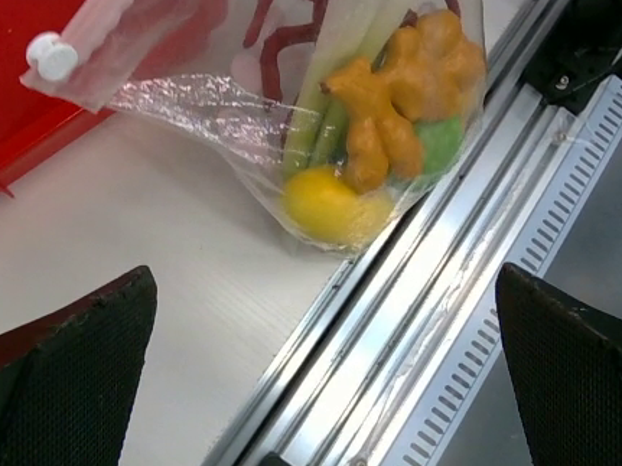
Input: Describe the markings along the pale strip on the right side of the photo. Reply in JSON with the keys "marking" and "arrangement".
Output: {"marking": "short dark slots", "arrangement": "evenly spaced in a row along the strip"}
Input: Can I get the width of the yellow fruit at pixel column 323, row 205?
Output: 1.7 in
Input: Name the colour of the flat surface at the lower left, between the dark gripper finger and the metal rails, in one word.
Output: White
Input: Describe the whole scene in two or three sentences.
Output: A clear plastic zip bag holding colourful food-like items, including yellow, orange-brown, green and dark red pieces, lies on a pale surface beside silver metal rails. Part of a red object shows at the upper left. Two dark gripper fingers reach in from the left and right edges.
